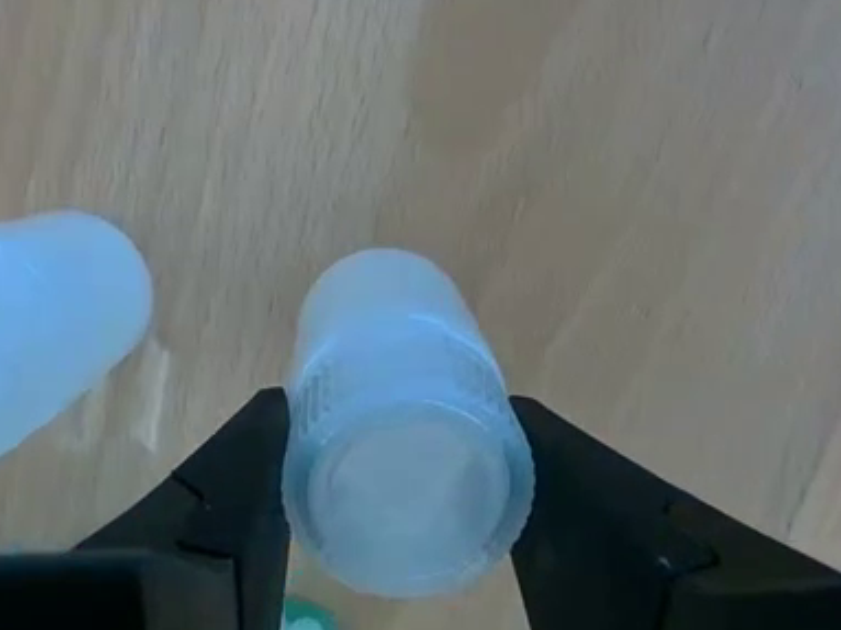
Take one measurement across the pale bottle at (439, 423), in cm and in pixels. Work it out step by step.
Real size: about 2.8 cm
Edge pixels: (293, 423), (519, 423)
Size in the image = 519 - 293 = 226 px
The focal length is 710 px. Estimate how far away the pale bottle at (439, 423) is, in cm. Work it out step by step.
Depth = focal length * real size / size in the image = 710 * 2.8 / 226 = 8.8 cm
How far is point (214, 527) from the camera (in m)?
0.065
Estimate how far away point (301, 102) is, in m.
0.137
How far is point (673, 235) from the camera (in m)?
0.140
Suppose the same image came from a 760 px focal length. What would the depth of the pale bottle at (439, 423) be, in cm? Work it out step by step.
Depth = focal length * real size / size in the image = 760 * 2.8 / 226 = 9.4 cm
